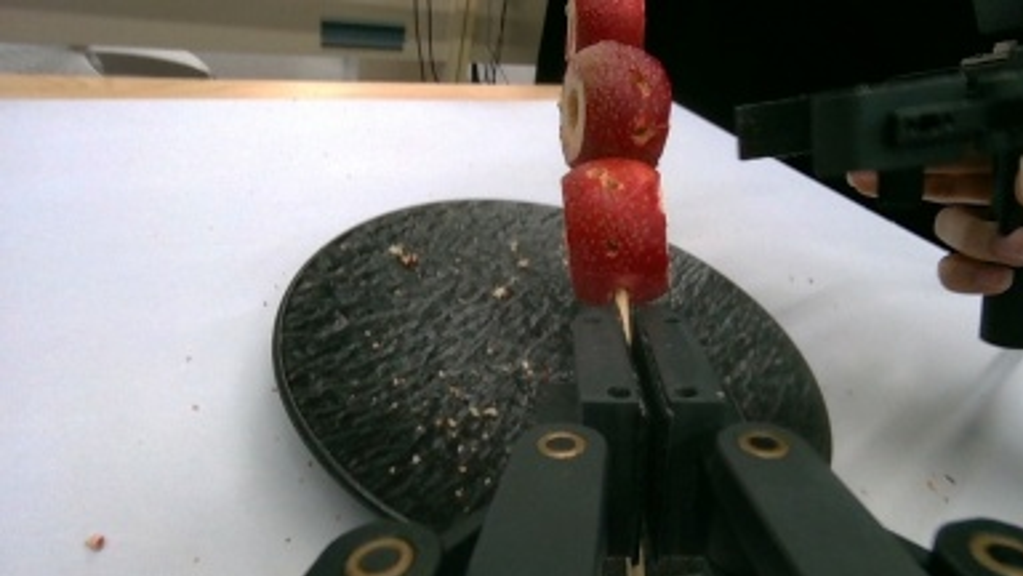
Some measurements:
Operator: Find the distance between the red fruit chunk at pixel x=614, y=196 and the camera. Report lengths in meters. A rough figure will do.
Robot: 0.11 m
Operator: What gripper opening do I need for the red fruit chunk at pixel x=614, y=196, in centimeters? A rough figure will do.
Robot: 2 cm
